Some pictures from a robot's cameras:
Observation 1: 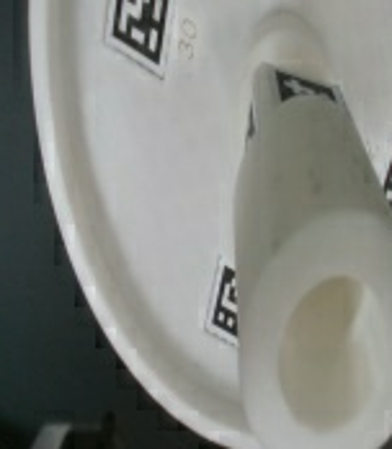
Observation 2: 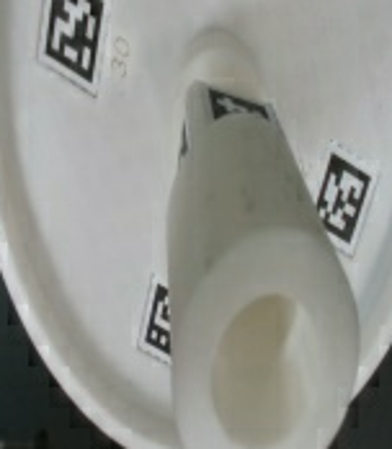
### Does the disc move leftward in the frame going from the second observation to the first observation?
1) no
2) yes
1)

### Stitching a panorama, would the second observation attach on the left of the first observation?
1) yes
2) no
2)

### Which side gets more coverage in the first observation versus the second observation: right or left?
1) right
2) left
2)

